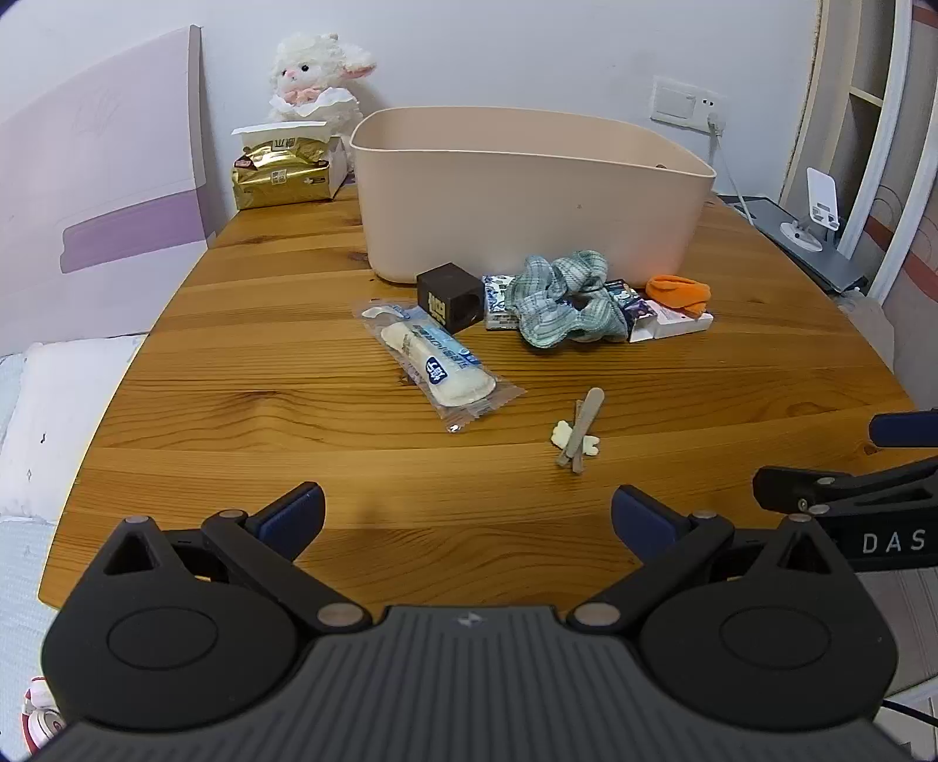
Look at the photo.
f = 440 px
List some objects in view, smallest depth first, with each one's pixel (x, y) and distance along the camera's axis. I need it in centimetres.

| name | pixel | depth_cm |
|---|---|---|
| beige plastic bin | [482, 190] | 27.5 |
| small black box | [454, 298] | 28.7 |
| orange cloth | [673, 292] | 30.4 |
| gold tissue pack | [294, 162] | 45.9 |
| white plush sheep | [309, 73] | 46.2 |
| white phone stand | [821, 186] | 53.6 |
| white wall socket | [673, 102] | 62.3 |

